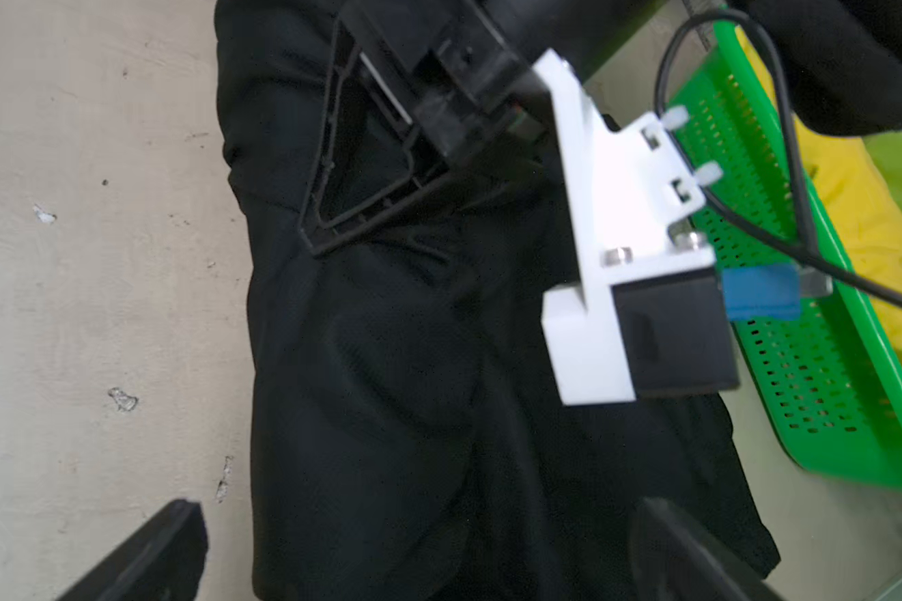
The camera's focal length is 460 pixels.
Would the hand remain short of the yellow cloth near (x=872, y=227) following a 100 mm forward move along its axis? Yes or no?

yes

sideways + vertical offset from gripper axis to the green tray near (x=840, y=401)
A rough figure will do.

right 275 mm, then down 120 mm

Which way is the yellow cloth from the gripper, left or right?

right

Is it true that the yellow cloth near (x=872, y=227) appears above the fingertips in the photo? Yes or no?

yes

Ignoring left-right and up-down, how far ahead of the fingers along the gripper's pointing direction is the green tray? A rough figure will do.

175 mm

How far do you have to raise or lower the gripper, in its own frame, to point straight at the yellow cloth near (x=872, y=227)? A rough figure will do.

down 23 mm

